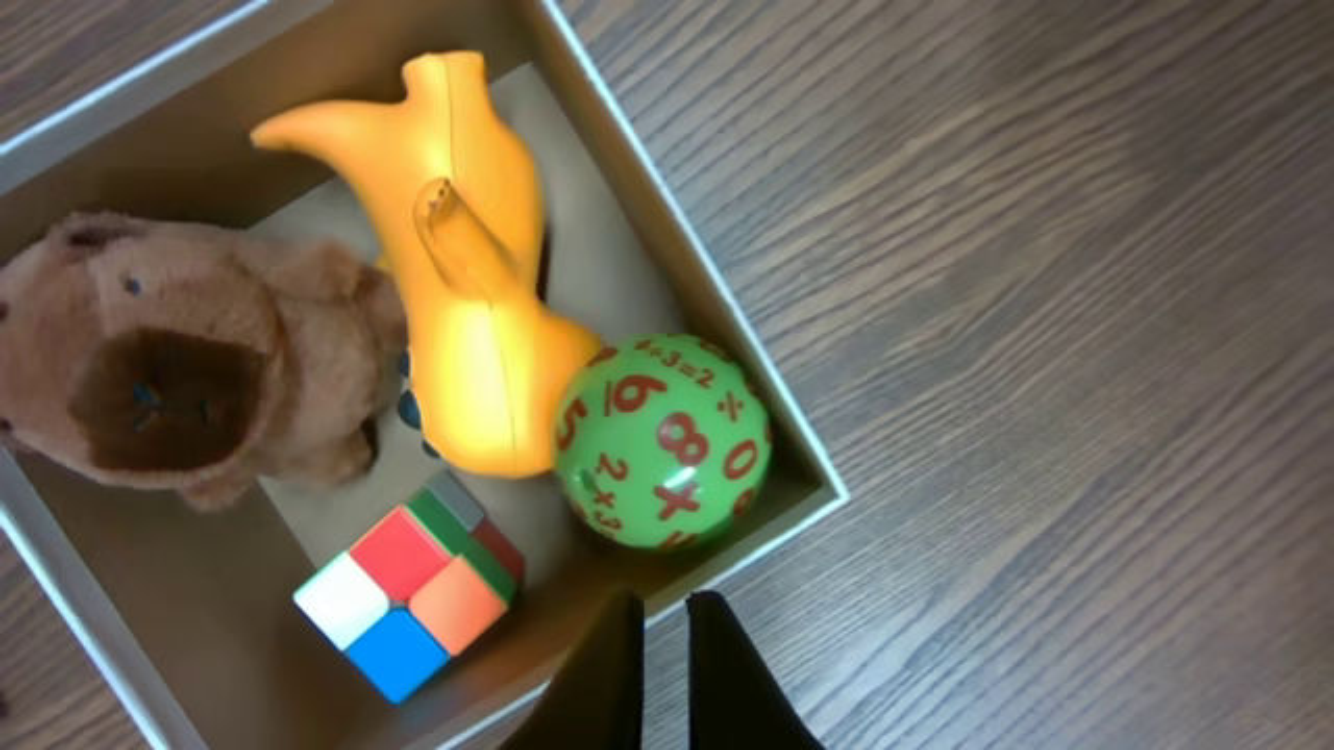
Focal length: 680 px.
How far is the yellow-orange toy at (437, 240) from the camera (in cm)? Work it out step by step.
True span ≈ 12.6 cm
Opposite edges: (368, 102), (550, 466)
Span in pixels = √((550 - 368)² + (466 - 102)²) = 407 px
Depth = focal length × true span / span in pixels = 680 × 12.6 / 407 = 21.1 cm
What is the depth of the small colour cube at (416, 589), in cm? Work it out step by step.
True span ≈ 4.9 cm
Opposite edges: (369, 532), (465, 647)
Span in pixels = √((465 - 369)² + (647 - 532)²) = 150 px
Depth = focal length × true span / span in pixels = 680 × 4.9 / 150 = 22.2 cm
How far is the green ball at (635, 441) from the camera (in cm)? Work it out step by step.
True span ≈ 5.9 cm
Opposite edges: (557, 441), (770, 441)
Span in pixels = 770 - 557 = 213 px
Depth = focal length × true span / span in pixels = 680 × 5.9 / 213 = 18.8 cm
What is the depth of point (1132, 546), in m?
0.288
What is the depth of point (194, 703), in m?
0.181
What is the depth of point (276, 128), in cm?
20.6
